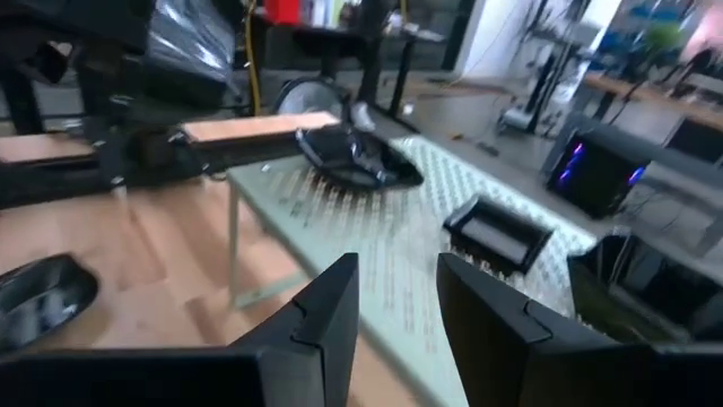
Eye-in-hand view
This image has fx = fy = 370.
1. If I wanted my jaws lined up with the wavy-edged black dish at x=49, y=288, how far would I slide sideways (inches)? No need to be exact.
left: 11 inches
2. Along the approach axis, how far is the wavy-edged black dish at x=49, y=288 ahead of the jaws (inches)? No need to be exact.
approx. 6 inches
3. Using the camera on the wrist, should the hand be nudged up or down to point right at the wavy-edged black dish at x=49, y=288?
down
